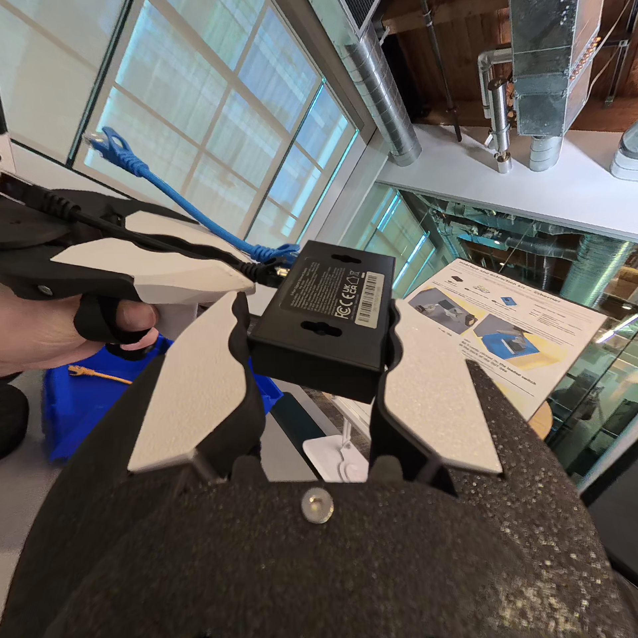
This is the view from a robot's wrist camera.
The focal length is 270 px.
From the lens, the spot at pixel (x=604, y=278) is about 3.609 m away.
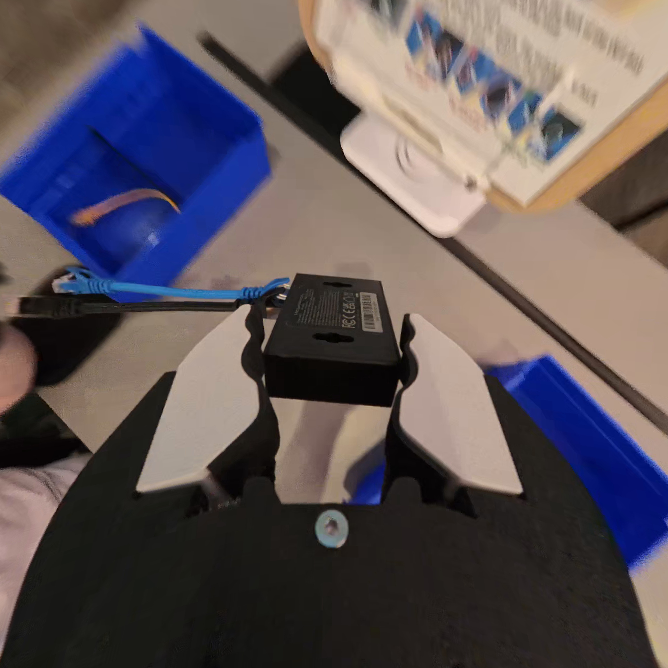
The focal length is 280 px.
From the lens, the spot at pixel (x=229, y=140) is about 0.441 m away.
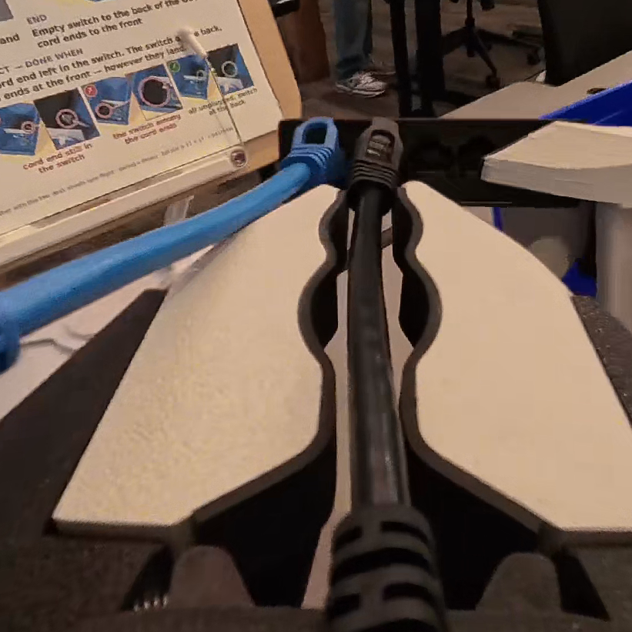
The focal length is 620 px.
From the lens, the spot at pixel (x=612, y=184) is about 0.140 m away.
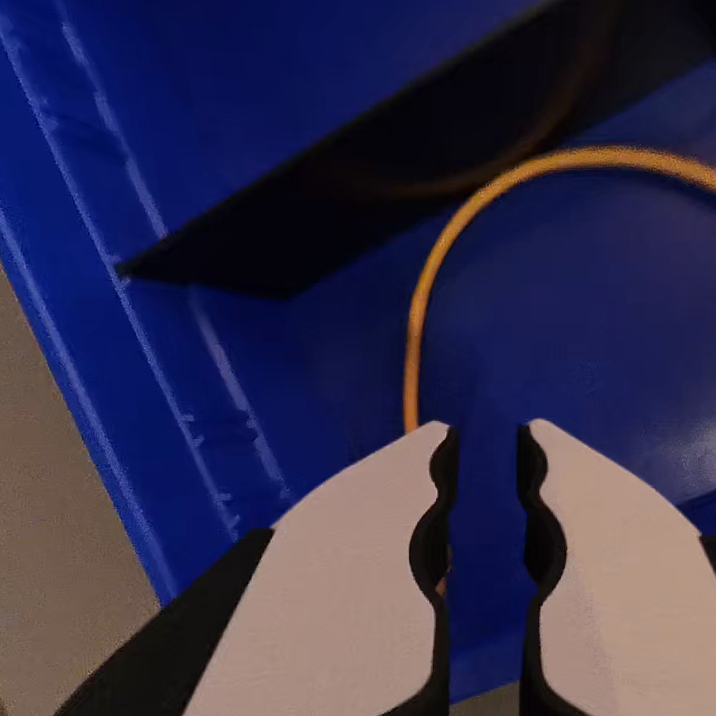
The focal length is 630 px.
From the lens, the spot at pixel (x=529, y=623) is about 0.072 m away.
